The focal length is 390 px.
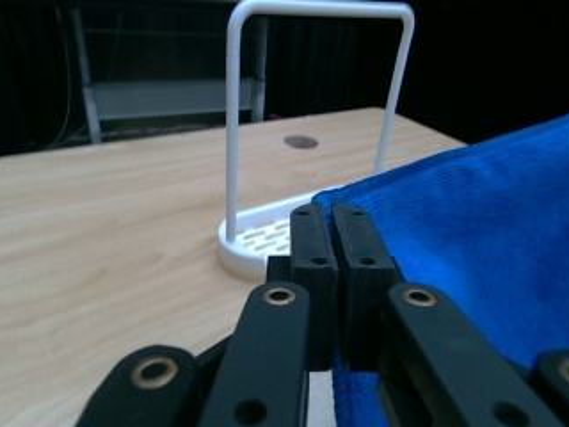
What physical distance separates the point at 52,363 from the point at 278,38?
2.272 meters

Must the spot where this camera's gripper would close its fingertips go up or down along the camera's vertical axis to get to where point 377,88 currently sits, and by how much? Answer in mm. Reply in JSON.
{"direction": "up", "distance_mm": 494}

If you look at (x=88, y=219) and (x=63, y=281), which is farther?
(x=88, y=219)

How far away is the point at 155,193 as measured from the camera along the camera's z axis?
39.8 centimetres

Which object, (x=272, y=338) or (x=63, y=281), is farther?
(x=63, y=281)

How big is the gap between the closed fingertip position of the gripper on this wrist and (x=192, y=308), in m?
0.188

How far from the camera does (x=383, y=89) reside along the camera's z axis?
1.477 metres

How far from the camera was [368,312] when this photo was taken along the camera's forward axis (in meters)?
0.079

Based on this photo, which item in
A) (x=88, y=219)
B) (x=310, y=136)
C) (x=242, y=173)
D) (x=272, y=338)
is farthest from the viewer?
(x=310, y=136)

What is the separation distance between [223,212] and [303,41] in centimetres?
218.3

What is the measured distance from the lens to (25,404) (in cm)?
20.6

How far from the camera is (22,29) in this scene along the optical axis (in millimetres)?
1573

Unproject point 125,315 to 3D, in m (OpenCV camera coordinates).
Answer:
(-0.108, 0.069, 0.262)

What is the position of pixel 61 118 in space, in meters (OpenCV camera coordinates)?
(-1.036, -0.442, 1.793)

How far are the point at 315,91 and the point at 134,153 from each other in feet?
7.292

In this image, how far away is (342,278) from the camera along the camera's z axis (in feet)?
0.278

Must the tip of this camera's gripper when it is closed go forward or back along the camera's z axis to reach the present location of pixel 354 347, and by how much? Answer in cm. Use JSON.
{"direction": "back", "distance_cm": 3.2}

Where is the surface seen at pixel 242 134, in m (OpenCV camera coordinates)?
(-0.059, -0.113, 0.552)

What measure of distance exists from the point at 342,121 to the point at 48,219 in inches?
18.13

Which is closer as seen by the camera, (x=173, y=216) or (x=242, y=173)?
(x=173, y=216)

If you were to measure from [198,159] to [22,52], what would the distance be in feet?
5.321

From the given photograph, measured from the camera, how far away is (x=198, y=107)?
5.816 feet

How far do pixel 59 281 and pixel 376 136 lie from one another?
478 mm

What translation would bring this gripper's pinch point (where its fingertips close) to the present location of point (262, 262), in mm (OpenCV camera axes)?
(-28, 29, 178)

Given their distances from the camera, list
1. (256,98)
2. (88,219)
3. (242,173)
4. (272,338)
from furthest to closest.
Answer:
(256,98), (242,173), (88,219), (272,338)

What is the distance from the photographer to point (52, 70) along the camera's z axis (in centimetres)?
169.1

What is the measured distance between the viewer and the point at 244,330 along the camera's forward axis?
2.46 inches
